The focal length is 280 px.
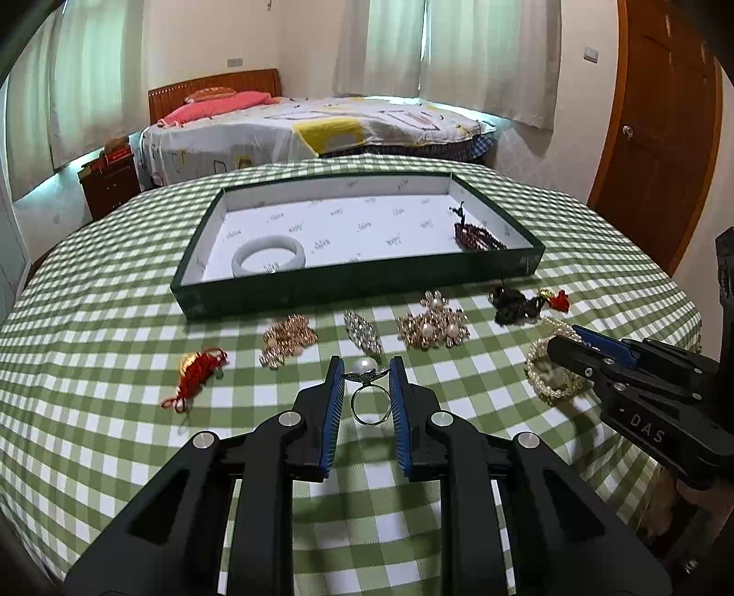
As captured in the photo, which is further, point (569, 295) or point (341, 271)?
point (569, 295)

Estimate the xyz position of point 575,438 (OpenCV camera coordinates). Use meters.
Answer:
(0.131, 0.090, 0.125)

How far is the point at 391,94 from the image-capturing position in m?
1.61

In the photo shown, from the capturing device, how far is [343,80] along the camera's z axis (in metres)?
1.77

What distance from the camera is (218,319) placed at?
0.649 feet

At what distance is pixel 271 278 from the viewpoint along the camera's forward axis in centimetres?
18.7

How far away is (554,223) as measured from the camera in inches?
14.79

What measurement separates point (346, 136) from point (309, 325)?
630 mm

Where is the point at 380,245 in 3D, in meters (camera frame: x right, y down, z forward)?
(0.013, -0.050, 0.280)

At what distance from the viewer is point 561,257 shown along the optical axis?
0.961 feet

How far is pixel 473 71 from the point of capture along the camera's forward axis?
1207 mm

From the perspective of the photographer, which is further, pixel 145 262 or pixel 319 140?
pixel 319 140

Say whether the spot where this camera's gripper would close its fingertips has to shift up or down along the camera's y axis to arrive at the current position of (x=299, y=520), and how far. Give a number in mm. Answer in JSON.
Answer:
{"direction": "down", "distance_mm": 70}

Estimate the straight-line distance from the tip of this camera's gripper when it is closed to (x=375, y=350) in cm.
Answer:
5.0

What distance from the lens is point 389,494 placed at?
0.11 meters

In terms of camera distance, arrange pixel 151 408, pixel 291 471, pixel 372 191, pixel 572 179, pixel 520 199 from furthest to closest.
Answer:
1. pixel 572 179
2. pixel 520 199
3. pixel 372 191
4. pixel 151 408
5. pixel 291 471

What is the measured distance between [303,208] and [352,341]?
22.1 cm

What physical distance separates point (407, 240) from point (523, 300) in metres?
0.14

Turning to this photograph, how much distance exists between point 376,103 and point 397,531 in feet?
5.72

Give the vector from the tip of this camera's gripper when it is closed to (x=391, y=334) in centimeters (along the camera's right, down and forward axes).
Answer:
(1.7, -0.7, 6.6)

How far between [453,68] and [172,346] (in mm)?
1937

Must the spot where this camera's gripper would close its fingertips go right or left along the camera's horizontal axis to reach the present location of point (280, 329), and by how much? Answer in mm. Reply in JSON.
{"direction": "left", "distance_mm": 59}

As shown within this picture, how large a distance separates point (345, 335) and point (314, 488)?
10.5 cm

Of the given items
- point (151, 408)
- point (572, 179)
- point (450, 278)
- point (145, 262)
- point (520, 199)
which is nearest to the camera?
point (151, 408)

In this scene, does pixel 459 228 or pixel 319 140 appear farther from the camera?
pixel 319 140

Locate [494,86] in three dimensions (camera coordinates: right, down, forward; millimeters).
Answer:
(743, -1226, 1198)

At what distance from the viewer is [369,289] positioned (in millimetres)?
218
